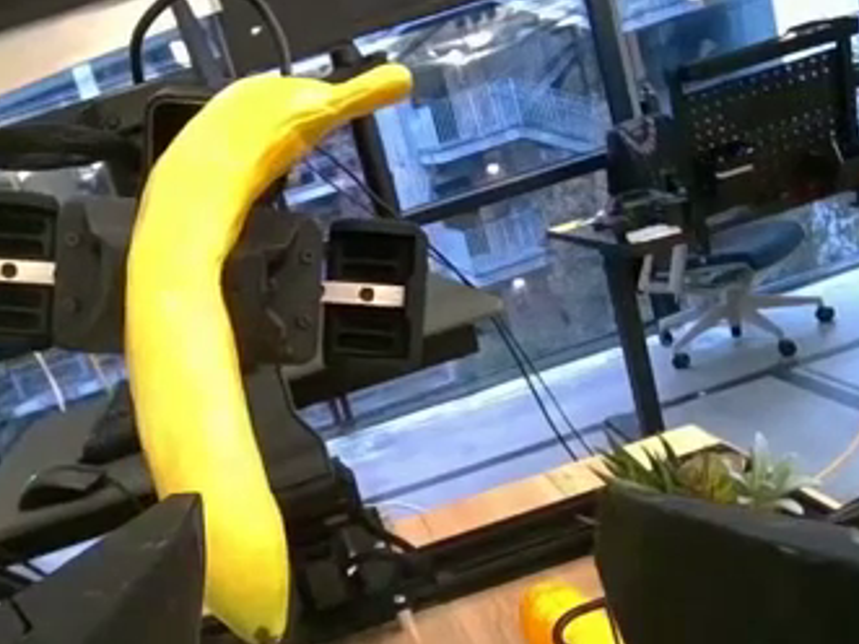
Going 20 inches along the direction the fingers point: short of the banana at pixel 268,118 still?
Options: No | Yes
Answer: No
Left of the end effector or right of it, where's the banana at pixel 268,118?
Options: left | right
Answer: left
